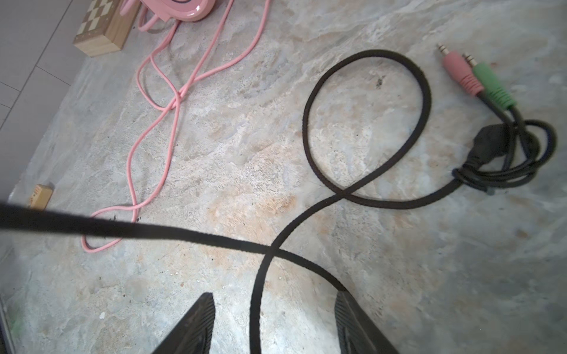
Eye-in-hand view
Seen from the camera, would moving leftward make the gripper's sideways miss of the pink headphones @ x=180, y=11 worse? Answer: no
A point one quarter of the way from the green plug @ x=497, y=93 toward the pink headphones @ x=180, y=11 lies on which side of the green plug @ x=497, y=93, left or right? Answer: left
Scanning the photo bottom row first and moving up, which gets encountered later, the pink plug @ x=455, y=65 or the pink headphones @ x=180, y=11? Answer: the pink headphones
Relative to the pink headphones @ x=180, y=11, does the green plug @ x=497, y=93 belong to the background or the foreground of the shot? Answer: the foreground
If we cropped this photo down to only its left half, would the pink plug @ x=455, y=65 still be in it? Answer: no
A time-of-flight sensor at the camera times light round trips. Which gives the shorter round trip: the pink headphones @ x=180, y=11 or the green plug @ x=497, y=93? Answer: the green plug
